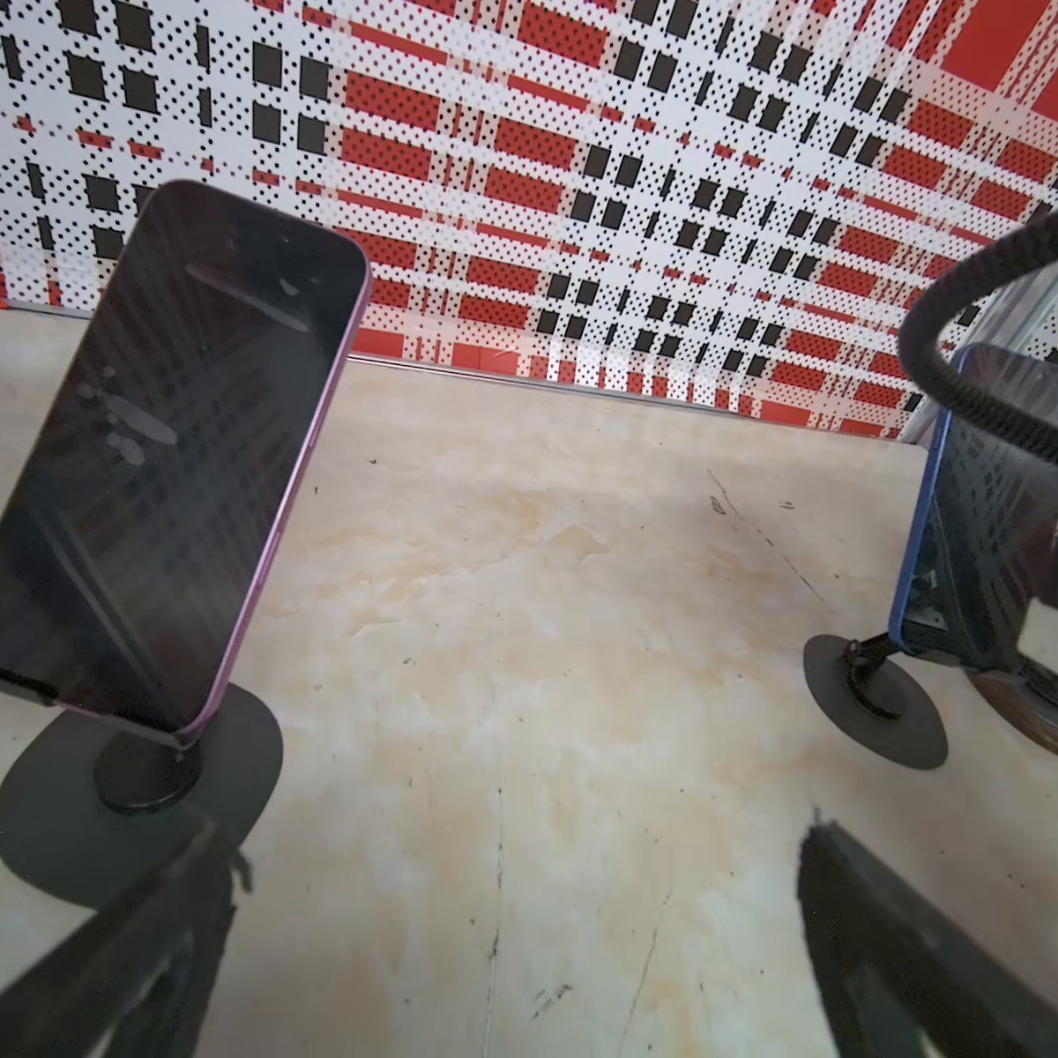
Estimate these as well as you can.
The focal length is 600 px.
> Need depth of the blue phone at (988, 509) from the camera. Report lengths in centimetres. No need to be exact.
30 centimetres.
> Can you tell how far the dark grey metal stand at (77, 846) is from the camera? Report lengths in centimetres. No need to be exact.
19 centimetres.
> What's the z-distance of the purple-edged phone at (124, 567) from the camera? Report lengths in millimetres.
166 millimetres.
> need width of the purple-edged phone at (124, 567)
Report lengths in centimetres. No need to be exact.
7 centimetres.
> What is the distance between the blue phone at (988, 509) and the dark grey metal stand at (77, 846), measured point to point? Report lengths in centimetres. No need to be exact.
40 centimetres.
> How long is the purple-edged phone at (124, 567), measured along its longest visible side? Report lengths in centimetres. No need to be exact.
14 centimetres.
